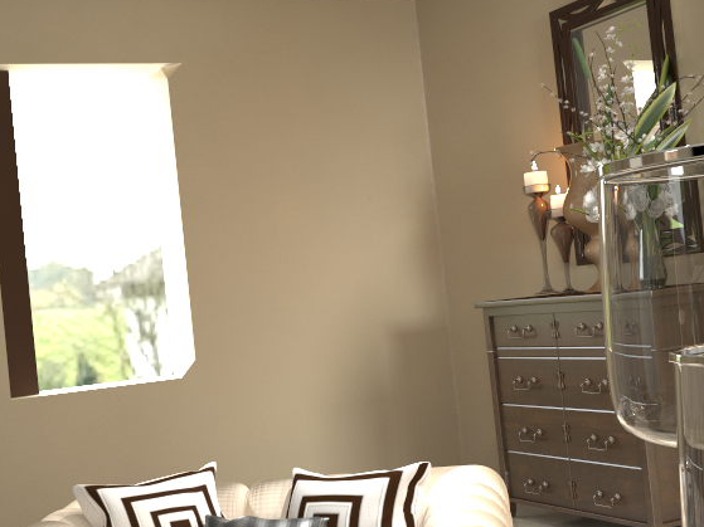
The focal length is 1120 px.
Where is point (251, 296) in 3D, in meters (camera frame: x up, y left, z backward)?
(-0.14, 0.44, -4.80)

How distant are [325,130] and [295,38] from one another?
1.41ft

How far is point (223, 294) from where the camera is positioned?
4.74m

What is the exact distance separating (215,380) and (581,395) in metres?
1.59

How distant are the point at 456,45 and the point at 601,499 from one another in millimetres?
2197

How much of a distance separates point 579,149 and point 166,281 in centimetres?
190

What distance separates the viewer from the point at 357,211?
5081 mm

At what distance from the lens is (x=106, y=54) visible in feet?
15.0

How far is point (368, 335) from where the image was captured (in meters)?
5.06

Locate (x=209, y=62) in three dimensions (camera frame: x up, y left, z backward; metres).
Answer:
(0.87, 0.61, -4.78)

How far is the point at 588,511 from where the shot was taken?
151 inches

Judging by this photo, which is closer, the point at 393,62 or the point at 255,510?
the point at 255,510

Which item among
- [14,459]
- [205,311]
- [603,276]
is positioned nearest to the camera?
[603,276]

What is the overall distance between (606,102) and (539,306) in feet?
2.47

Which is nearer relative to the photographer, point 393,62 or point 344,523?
point 344,523

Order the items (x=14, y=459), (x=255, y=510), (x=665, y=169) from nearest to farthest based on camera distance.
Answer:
(x=665, y=169) < (x=255, y=510) < (x=14, y=459)

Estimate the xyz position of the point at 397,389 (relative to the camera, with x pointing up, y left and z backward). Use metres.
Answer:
(-0.57, -0.20, -5.12)

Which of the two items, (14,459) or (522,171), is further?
(522,171)

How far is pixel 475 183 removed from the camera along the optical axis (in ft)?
16.4

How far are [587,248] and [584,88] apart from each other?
0.69 m

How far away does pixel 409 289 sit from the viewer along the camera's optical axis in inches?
204

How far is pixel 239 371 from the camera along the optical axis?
4746 millimetres

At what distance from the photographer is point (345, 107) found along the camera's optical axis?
5092 millimetres
